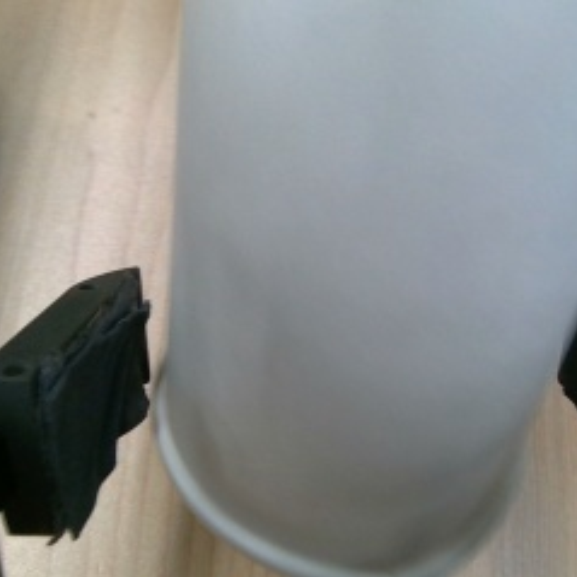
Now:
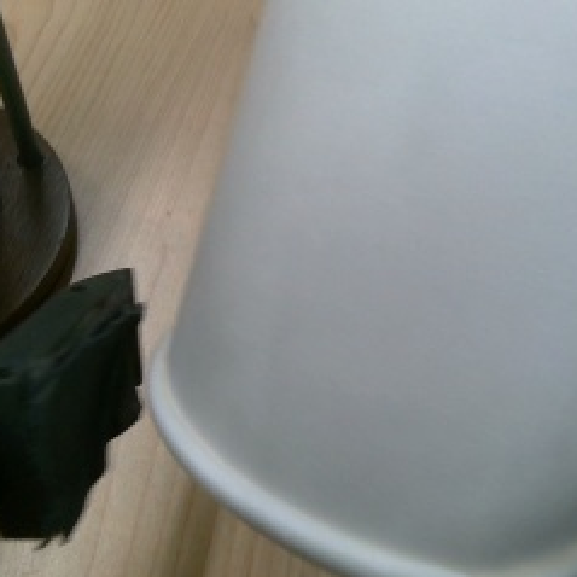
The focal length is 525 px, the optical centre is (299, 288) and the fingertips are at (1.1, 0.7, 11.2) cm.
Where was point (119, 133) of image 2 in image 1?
[17, 20]
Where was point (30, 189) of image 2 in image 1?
out of view
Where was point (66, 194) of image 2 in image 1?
out of view
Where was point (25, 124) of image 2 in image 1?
out of view
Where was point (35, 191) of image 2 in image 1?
out of view
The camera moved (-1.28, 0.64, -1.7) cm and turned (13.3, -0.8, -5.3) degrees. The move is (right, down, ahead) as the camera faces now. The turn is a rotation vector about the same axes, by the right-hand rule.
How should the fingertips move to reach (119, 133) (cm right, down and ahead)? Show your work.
Same point in image 1: (17, 20)
Lens distortion: small
Corrected for the turn = (17, 20) rotated by (-13.3, 0.8, 5.3) degrees = (69, 139)
Parallax in x = 69 − 119 = -50 px
Pixels from centre = 69 − 299 = -230 px
Depth = (focal length × move right − pixels from centre × move ahead) ÷ parallax = (525 × (-1.28) − (-230) × (-1.7)) ÷ (-50) = (-672 − 391) ÷ (-50) = -1063 ÷ (-50) = 21.3 cm
Right of the camera = (x − centre x) × depth ÷ focal length = (119 − 299) × 21.3 ÷ 525 = -7.3 cm
Down from the camera = (y − centre y) × depth ÷ focal length = (133 − 288) × 21.3 ÷ 525 = -6.3 cm
From the fingertips = (right, down, depth) − fingertips = (-7.3, -6.3, 21.3) − (1.1, 0.7, 11.2) = (-8.4, -7.0, 10.1) cm
Would the fingertips close on that exact spot? no
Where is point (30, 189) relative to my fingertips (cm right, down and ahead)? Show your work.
Same point in image 1: out of view, so can't triangulate
Depth by eye ≈ 17.8 cm
Right of the camera = (x − centre x) × depth ÷ focal length = (30 − 299) × 17.8 ÷ 525 = -9.1 cm
Down from the camera = (y − centre y) × depth ÷ focal length = (189 − 288) × 17.8 ÷ 525 = -3.4 cm
From the fingertips = (right, down, depth) − fingertips = (-9.1, -3.4, 17.8) − (1.1, 0.7, 11.2) = (-10.2, -4.1, 6.6) cm
Would the fingertips close on that exact spot? no
